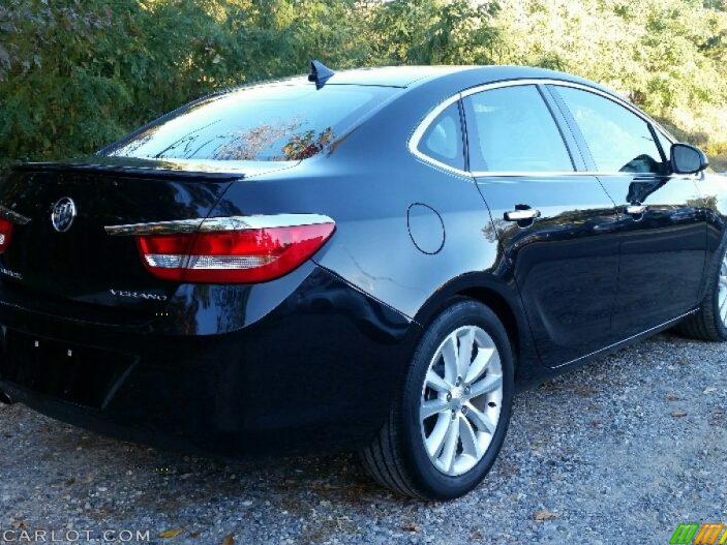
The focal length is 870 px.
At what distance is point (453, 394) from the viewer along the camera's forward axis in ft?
10.5

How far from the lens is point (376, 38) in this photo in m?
12.6

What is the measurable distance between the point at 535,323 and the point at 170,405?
1.59 meters

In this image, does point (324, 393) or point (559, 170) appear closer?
point (324, 393)

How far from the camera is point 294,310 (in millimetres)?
2603

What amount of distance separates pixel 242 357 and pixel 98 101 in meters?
5.00

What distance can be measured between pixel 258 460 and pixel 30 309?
3.01ft

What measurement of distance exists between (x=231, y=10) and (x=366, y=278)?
6223 millimetres

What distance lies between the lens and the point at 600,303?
3950mm

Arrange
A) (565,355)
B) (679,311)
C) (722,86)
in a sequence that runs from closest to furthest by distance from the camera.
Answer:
(565,355)
(679,311)
(722,86)

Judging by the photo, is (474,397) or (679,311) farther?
(679,311)

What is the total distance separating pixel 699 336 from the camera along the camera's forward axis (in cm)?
532

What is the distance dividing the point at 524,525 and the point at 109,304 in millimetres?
1606

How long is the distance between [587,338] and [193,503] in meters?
1.87

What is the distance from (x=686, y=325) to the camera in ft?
17.3

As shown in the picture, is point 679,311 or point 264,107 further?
point 679,311

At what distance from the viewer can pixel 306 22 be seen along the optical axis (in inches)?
379

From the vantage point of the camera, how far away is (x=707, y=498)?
10.7 feet

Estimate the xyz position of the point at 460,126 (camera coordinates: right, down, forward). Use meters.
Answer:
(0.39, -0.58, 3.44)

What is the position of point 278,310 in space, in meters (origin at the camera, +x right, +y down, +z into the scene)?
(-0.25, 0.11, 2.58)

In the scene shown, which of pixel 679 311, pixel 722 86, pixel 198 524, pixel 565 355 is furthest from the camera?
pixel 722 86

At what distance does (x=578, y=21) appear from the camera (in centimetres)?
1500

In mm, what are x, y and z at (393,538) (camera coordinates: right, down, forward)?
(102, 902, 2963)
